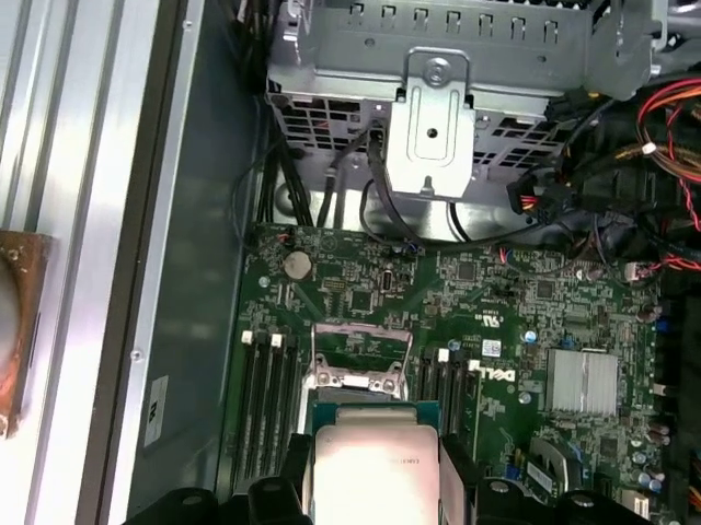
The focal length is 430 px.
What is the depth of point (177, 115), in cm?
17.6
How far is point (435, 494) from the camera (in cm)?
14.4
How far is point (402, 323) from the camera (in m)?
0.314
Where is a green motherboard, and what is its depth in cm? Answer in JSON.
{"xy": [509, 325], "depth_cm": 31.2}
